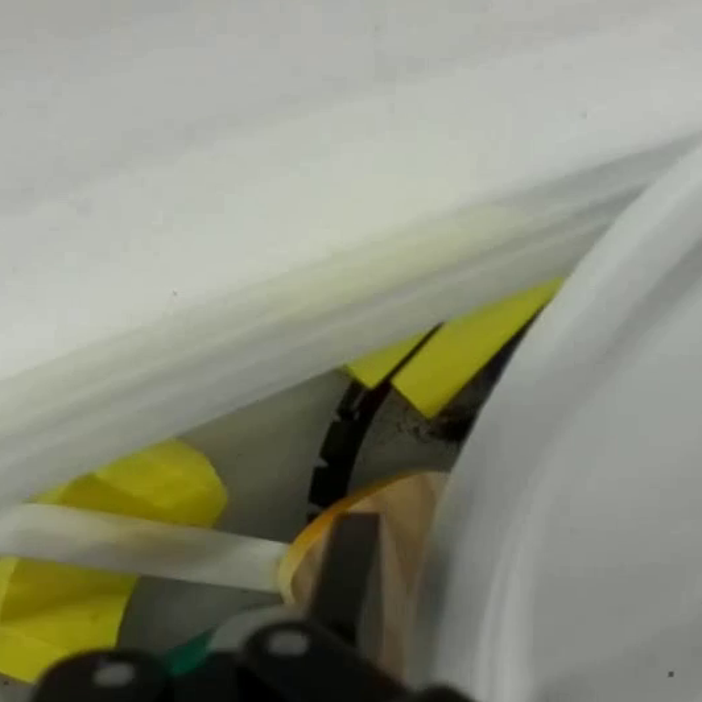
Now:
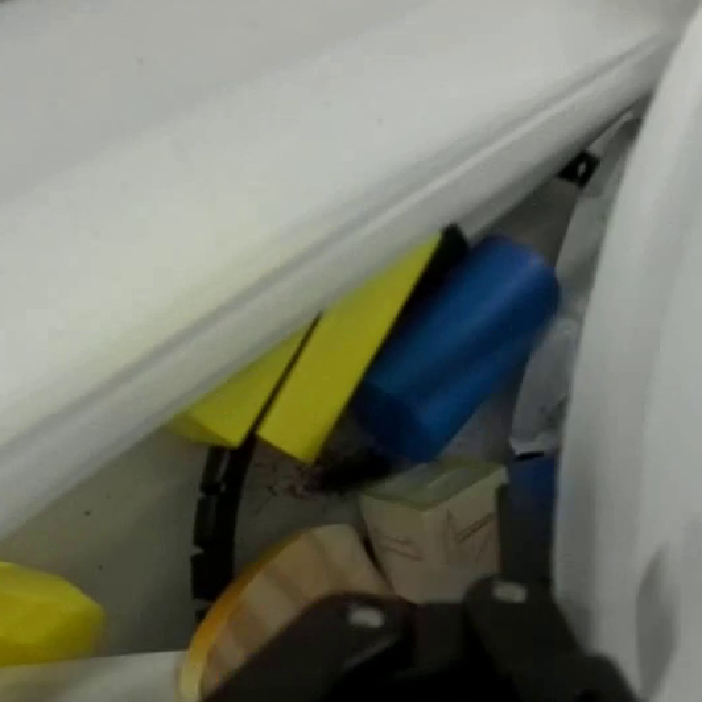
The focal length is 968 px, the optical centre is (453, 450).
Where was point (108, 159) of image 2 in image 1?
[327, 111]
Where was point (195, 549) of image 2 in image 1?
[321, 462]
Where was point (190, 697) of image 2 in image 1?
[283, 584]
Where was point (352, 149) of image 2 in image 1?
[549, 139]
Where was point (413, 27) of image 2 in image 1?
[639, 32]
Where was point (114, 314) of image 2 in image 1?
[299, 247]
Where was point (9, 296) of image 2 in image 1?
[217, 214]
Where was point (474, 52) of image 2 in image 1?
[694, 65]
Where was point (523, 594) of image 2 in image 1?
on the gripper
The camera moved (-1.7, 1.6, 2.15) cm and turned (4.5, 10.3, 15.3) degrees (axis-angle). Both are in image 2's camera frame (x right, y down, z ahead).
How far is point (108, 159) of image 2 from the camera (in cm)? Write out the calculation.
Match in image 1: (327, 111)
Lens distortion: small
With the camera's turn undone = (327, 111) rotated by (-4.5, -10.3, -15.3) degrees = (72, 249)
Disparity in y = 249 − 159 = 90 px
Pixels from centre = 249 − 450 = -201 px
Depth = (focal length × move down − pixels from centre × move ahead) ÷ disparity = (968 × 1.6 − (-201) × 2.15) ÷ 90 = (1548.8 − (-432.15)) ÷ 90 = 1980.95 ÷ 90 = 22.0 cm
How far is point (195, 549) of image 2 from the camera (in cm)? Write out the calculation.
Match in image 1: (321, 462)
Lens distortion: small
With the camera's turn undone = (321, 462) rotated by (-4.5, -10.3, -15.3) degrees = (157, 600)
Disparity in y = 600 − 549 = 51 px
Pixels from centre = 600 − 450 = 150 px
Depth = (focal length × move down − pixels from centre × move ahead) ÷ disparity = (968 × 1.6 − 150 × 2.15) ÷ 51 = (1548.8 − 322.5) ÷ 51 = 1226.3 ÷ 51 = 24.0 cm
